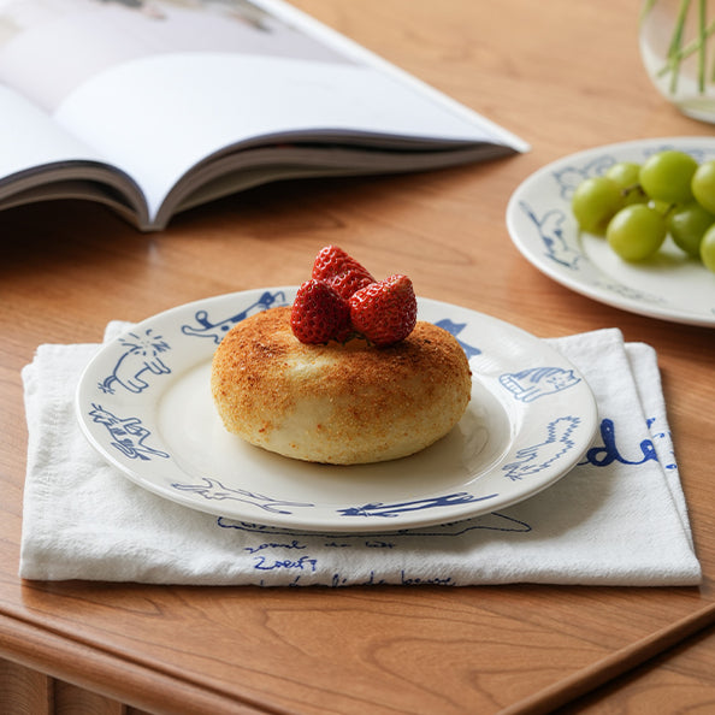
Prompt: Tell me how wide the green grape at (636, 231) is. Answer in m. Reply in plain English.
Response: In reality, the green grape at (636, 231) is 0.027 metres wide.

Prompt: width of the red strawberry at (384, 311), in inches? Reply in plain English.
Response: The red strawberry at (384, 311) measures 1.1 inches across.

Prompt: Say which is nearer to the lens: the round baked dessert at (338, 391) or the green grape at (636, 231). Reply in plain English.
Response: The round baked dessert at (338, 391) and the green grape at (636, 231) differ in depth, and the closer of them is the round baked dessert.

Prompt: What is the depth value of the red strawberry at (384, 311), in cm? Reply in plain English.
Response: The depth of the red strawberry at (384, 311) is 55.9 centimetres.

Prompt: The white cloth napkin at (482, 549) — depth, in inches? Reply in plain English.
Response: The estimated depth of the white cloth napkin at (482, 549) from the camera is 20.6 inches.

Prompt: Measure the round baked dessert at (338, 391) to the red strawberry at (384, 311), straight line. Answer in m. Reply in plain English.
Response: The actual distance between the round baked dessert at (338, 391) and the red strawberry at (384, 311) is close to 0.035 metres.

